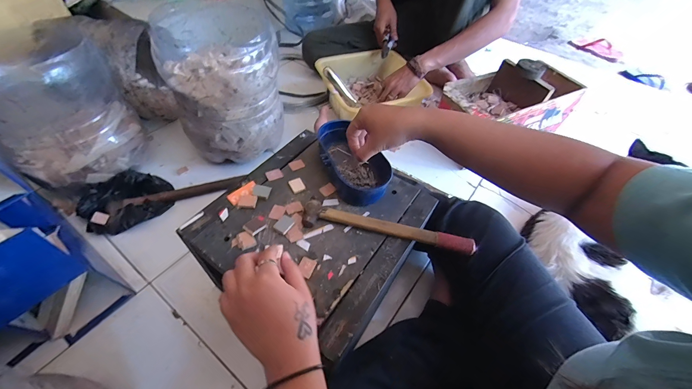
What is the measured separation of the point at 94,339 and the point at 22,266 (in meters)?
0.185

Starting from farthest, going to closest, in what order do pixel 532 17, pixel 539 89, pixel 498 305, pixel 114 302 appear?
pixel 532 17 → pixel 539 89 → pixel 114 302 → pixel 498 305

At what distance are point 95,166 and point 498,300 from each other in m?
0.820

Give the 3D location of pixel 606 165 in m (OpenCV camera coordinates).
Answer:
(0.267, -0.029, 0.300)

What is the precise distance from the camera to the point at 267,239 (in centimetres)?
39.7

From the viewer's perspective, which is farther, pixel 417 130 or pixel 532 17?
pixel 532 17

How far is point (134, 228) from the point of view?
61.8 centimetres

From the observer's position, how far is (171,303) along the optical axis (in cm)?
53.3

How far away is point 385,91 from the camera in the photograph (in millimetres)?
849

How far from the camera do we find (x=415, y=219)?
0.437m

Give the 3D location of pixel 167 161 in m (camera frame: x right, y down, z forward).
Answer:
(-0.461, -0.085, 0.755)

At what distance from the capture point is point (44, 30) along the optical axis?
667 mm

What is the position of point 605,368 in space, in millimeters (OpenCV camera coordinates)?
(200, 134, 225)

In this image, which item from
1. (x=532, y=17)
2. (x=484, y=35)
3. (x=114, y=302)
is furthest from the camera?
(x=532, y=17)

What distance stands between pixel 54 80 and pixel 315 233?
515mm

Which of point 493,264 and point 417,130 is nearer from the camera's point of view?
point 417,130

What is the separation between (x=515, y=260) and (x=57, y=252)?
26.12 inches

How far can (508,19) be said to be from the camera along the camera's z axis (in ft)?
2.589

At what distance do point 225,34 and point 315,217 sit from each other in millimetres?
574

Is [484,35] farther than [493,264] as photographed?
Yes

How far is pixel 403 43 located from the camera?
3.953 feet

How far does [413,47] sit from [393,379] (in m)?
1.151

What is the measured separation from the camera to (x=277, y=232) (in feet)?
1.328
